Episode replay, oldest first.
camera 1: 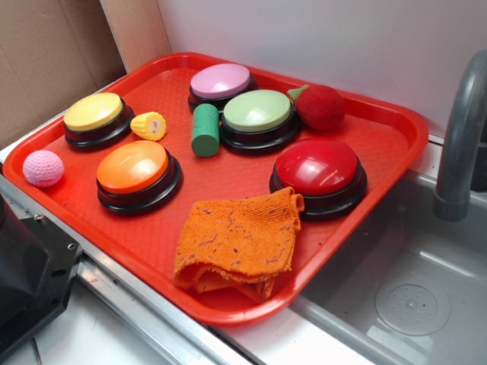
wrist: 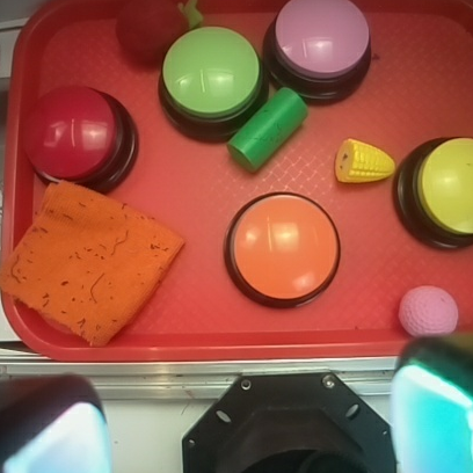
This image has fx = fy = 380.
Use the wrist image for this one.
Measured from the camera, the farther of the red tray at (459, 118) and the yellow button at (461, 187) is the red tray.
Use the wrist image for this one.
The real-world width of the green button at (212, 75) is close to 7 cm.
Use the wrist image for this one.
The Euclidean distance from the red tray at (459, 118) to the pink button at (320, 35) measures 14 cm.
